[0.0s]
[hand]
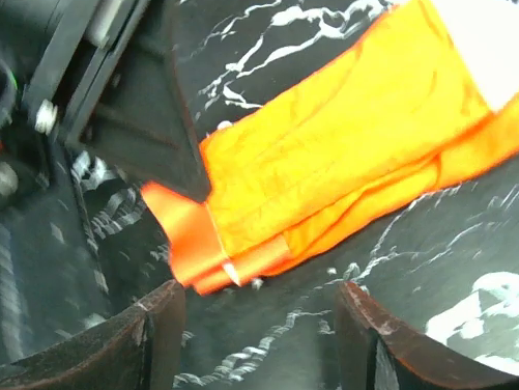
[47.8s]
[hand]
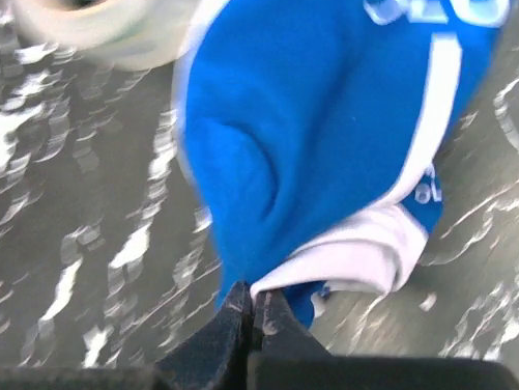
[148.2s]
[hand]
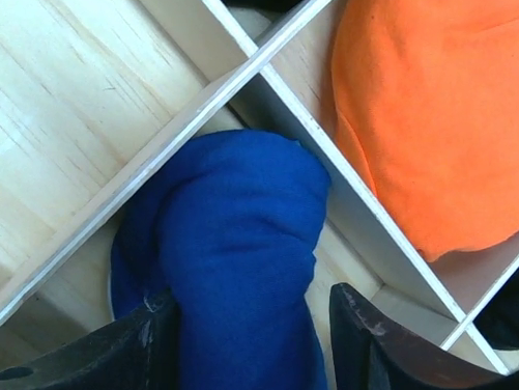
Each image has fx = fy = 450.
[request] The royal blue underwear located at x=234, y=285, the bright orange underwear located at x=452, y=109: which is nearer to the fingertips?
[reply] royal blue underwear
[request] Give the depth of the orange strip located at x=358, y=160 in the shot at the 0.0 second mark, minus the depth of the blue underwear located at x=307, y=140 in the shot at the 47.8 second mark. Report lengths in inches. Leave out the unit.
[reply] 2.3
